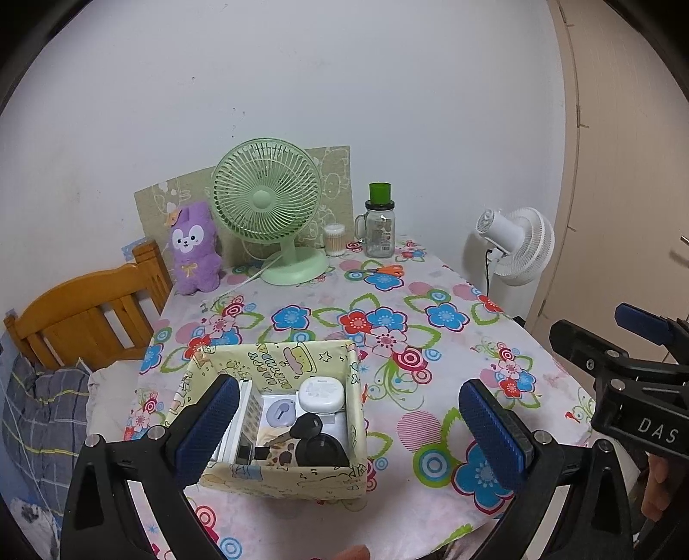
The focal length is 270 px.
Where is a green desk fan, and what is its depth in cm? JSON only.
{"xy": [269, 207], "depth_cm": 44.4}
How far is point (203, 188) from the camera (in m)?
0.554
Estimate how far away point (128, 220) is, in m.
0.511
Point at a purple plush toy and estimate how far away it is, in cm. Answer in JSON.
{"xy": [194, 250], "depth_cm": 54.0}
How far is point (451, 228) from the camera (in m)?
0.859
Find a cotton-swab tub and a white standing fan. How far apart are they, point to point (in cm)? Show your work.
Cotton-swab tub: at (335, 239), depth ~ 67.2 cm
White standing fan: at (517, 241), depth ~ 72.0 cm
Difference in the image plane ~ 58.6 cm
Depth difference = 72.0 - 67.2 = 4.8 cm
Total distance = sqrt(difference in the image plane**2 + depth difference**2) = sqrt(58.6**2 + 4.8**2) = 58.8 cm
